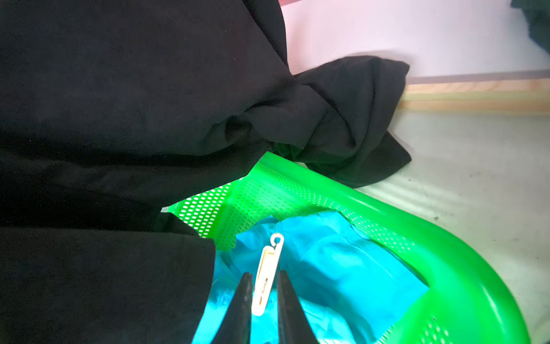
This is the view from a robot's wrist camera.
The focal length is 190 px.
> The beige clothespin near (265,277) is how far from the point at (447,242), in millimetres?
137
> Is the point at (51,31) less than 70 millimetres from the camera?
no
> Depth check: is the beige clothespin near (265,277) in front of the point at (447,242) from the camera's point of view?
yes
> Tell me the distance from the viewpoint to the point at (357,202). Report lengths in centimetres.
17.6
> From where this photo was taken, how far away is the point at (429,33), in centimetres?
26.5
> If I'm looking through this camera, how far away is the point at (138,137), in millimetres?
123
